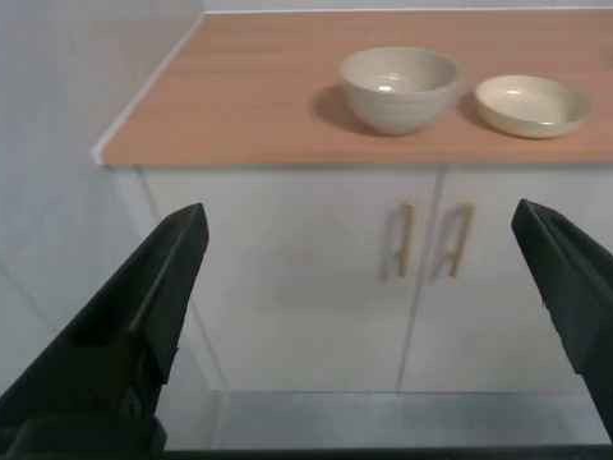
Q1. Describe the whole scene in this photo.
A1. A white cabinet with two closed doors and slim gold-coloured handles stands under a brownish-orange countertop. A deep pale bowl and a shallower cream dish sit on top. Dark gripper fingers reach in from both sides of the view.

Q2. what is distance of the point at x=422, y=38 to the camera
Use inches.
A2. 29.8 inches

Q3. What's the distance from my viewpoint to the point at x=322, y=403? Use inches.
A3. 41.3 inches

Q4. What distance separates the shallow cream dish at x=531, y=105 from the camera? Use inches.
A4. 22.4 inches

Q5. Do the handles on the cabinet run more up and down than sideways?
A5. Yes, they do.

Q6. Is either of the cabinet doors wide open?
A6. No, both are closed.

